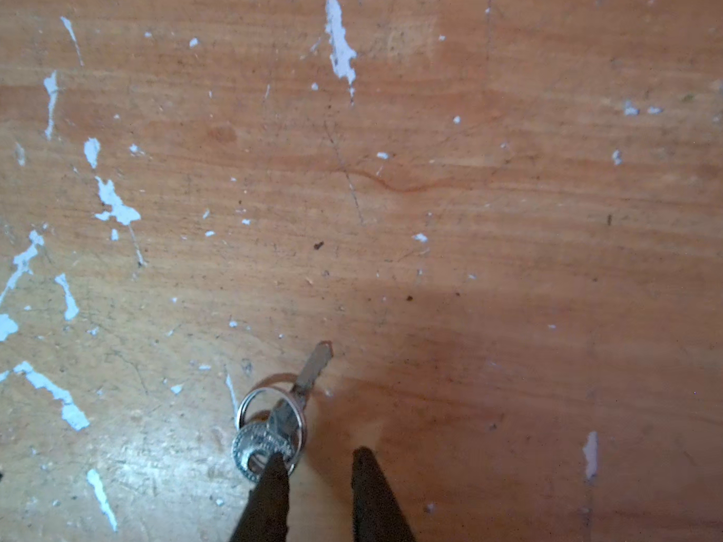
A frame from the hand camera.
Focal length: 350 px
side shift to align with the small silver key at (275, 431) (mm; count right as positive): -12
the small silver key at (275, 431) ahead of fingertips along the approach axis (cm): 1
